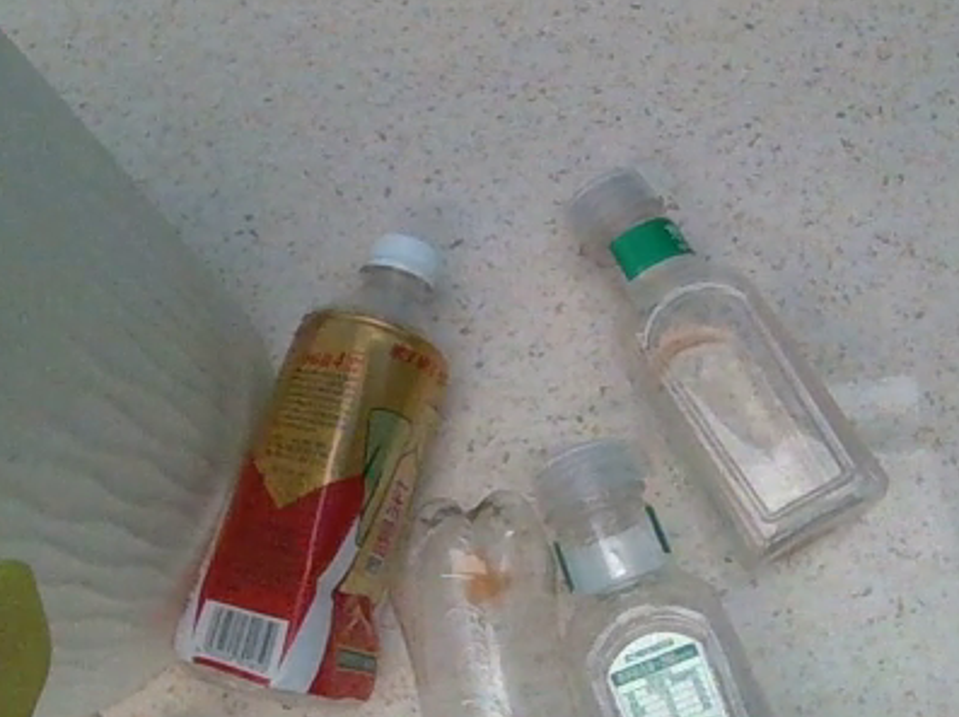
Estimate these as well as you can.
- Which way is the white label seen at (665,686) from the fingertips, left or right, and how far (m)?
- Approximately 0.052 m to the right.
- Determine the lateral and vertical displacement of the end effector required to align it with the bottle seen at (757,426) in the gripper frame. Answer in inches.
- Go 3.5 in to the right and 5.0 in down.
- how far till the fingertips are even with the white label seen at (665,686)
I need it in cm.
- 13.9 cm or so.
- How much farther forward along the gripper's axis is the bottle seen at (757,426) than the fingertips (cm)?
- It's 20.3 cm.
